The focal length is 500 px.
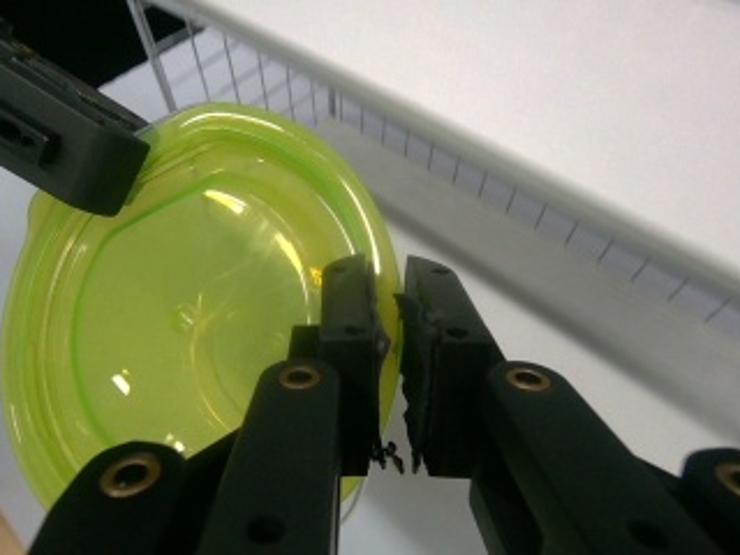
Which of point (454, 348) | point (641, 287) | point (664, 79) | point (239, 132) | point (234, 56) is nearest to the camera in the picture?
point (454, 348)

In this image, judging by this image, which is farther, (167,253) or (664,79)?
(664,79)

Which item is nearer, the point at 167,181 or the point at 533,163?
the point at 167,181

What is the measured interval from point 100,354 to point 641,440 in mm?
299

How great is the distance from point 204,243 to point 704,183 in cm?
15.7

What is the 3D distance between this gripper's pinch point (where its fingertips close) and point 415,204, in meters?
0.300

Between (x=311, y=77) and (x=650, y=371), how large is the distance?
275mm

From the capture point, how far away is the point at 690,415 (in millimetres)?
314

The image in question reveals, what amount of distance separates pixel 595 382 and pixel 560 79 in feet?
0.661

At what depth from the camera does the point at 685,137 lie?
18.1cm

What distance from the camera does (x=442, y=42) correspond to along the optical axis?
0.687 feet

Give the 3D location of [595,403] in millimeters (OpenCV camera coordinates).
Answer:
(137, 77, 316)

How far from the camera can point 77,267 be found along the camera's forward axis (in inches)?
4.98

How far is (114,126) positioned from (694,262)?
167mm

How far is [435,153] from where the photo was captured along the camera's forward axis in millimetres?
440

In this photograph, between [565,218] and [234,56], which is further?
[234,56]

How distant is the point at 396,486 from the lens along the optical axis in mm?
297

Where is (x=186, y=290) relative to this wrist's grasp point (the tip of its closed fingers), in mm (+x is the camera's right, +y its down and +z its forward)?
(-48, -3, 12)

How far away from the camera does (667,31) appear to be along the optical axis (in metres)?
0.218

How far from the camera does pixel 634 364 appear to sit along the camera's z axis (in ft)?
1.088

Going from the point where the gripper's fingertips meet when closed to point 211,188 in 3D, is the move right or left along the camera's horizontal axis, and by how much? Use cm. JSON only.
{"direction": "left", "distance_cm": 3.9}

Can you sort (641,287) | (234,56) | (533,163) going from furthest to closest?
(234,56) → (641,287) → (533,163)

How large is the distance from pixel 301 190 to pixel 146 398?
2.68 inches

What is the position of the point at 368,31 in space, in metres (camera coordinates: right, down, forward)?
(-0.001, -0.105, 0.213)

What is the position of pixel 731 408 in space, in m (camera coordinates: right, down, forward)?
(0.217, 0.079, 0.317)

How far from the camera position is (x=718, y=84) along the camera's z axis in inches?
7.83

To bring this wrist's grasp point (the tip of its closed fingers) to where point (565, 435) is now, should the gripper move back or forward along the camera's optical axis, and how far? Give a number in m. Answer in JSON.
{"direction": "back", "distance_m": 0.053}
